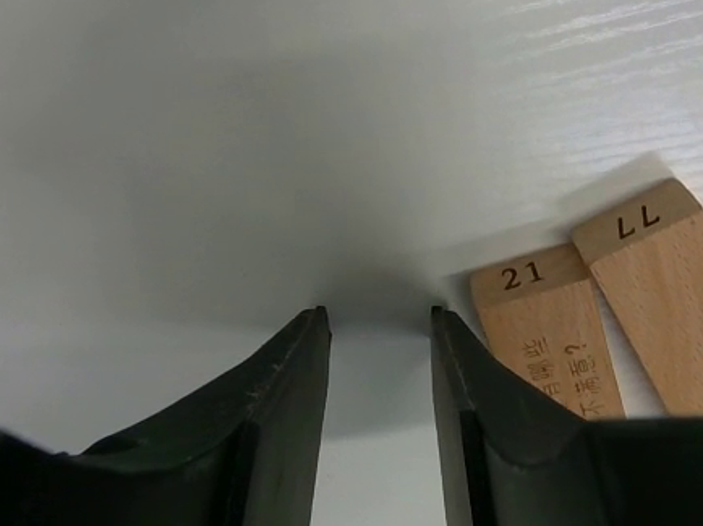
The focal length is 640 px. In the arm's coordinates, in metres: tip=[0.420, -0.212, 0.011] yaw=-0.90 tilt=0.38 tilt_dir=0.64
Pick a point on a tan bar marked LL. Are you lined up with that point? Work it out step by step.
Tan bar marked LL: at (685, 314)
Spot straight below the gripper: (375, 318)
Error right in the picture ≈ 0.066 m
Error up in the picture ≈ 0.009 m
Picture right, in the arm's axes = (cos(yaw), sin(yaw)) = (cos(-0.90), sin(-0.90)) = (0.622, -0.783)
Picture up, in the arm's axes = (-sin(yaw), cos(yaw)) = (0.783, 0.622)
Move = error right × picture right + error up × picture up = 0.066 × (0.622, -0.783) + 0.009 × (0.783, 0.622) = (0.048, -0.046) m
Goal = tip + move = (0.420, -0.212) + (0.048, -0.046) = (0.468, -0.258) m
Distance to move = √(0.048² + (-0.046)²) = 0.066 m
Lined up (within 0.02 m)? 0.066 ≥ 0.02, so no
